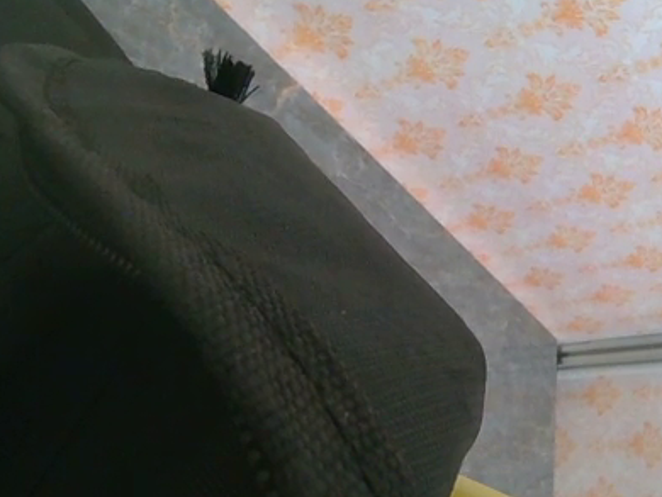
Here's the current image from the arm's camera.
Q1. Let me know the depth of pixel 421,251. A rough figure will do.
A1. 0.65 m

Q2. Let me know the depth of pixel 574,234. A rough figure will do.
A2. 0.70 m

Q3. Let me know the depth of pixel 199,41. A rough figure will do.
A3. 0.47 m

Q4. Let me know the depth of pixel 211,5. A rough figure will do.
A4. 0.48 m

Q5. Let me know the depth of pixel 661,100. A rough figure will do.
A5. 0.51 m

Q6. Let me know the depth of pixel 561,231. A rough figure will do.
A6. 0.70 m

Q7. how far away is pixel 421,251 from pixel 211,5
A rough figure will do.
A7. 0.30 m

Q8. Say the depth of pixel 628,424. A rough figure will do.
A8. 0.85 m

